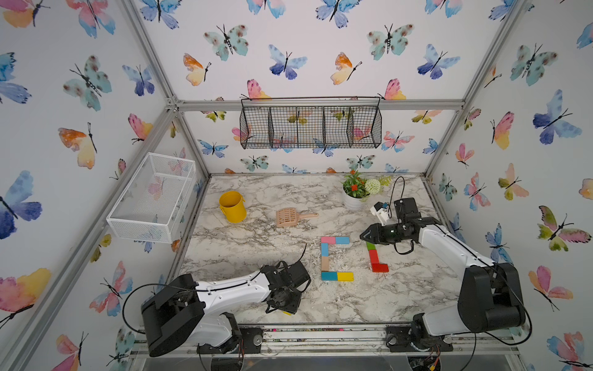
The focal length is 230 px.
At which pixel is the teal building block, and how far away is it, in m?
(328, 275), 0.890 m
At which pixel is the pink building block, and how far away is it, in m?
(324, 240), 0.982 m
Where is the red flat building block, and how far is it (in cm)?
(374, 257), 93.7 cm
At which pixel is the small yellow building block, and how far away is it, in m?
(342, 277), 0.885 m
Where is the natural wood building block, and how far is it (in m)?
(325, 261), 0.925 m
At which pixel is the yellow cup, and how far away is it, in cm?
(232, 203), 98.5 cm
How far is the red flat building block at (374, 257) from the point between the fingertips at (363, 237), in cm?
12.7
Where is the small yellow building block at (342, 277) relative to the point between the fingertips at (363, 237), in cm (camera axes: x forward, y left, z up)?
1.2, 7.6, -15.4
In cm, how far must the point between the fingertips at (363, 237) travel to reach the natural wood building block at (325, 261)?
18.0
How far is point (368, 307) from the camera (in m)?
0.826
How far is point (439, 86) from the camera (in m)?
0.908
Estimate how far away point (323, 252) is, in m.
0.954
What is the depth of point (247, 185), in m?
1.194
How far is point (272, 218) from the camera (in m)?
1.056
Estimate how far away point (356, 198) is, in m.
0.978
